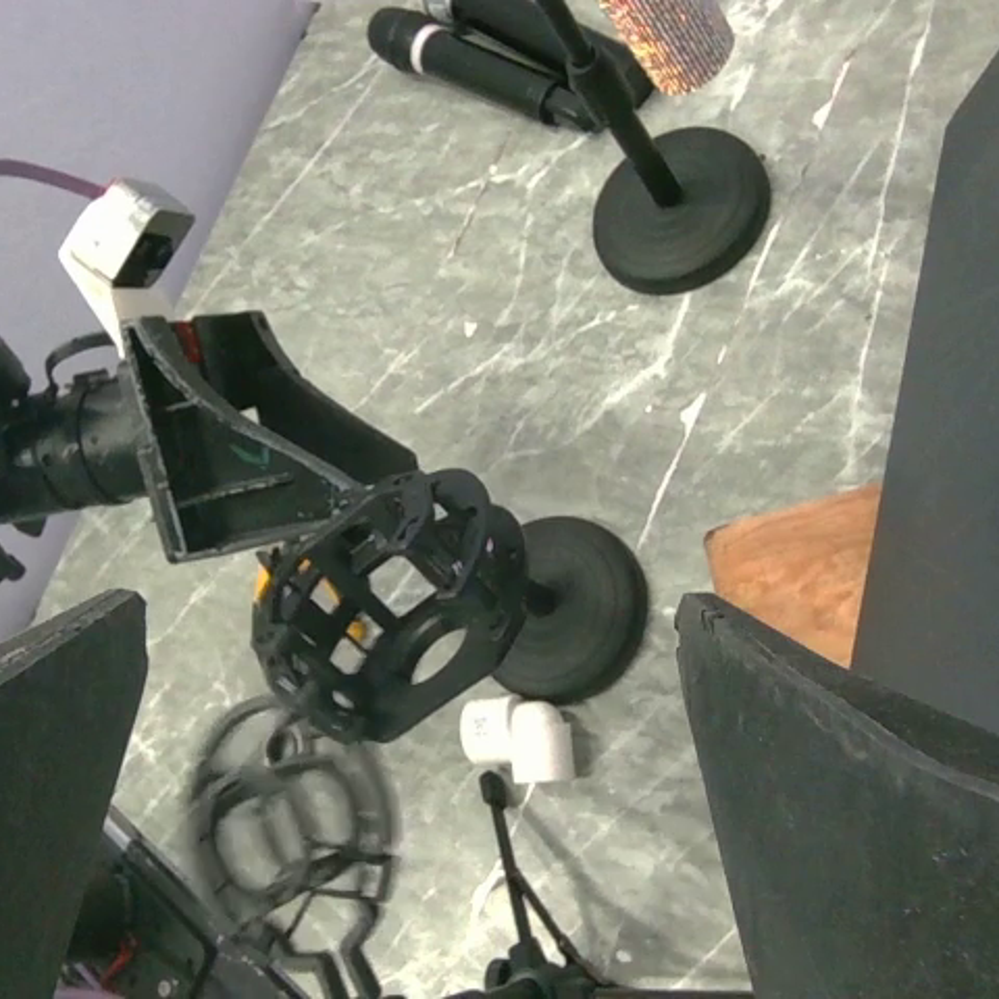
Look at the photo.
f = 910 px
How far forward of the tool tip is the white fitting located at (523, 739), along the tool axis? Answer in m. 0.133 m.
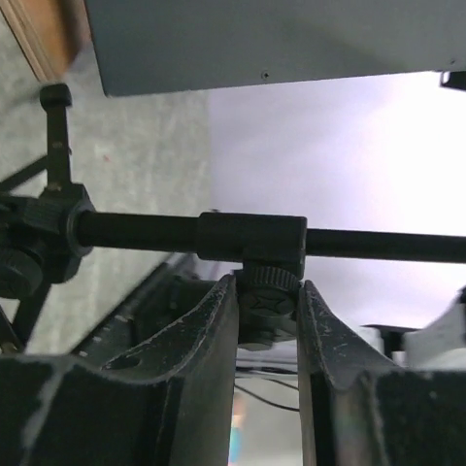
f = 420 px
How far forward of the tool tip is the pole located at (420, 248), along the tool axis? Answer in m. 0.010 m.
